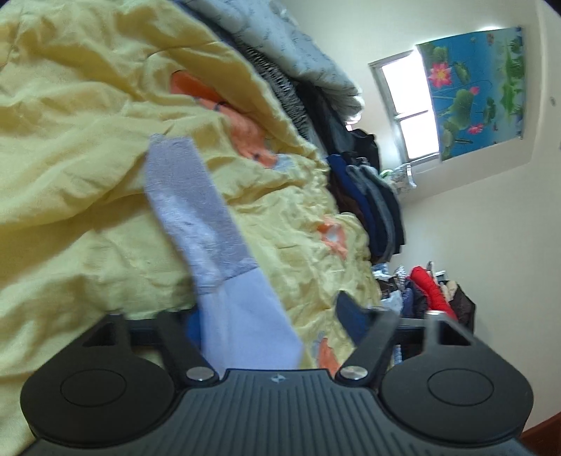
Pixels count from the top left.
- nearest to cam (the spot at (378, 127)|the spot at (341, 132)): The spot at (341, 132).
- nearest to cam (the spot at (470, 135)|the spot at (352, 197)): The spot at (352, 197).
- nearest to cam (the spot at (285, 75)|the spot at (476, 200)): The spot at (285, 75).
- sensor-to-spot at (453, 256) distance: 212 centimetres.
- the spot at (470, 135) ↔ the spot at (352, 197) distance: 220 centimetres.
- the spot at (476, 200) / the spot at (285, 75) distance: 272 centimetres.
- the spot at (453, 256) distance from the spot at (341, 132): 210 centimetres.
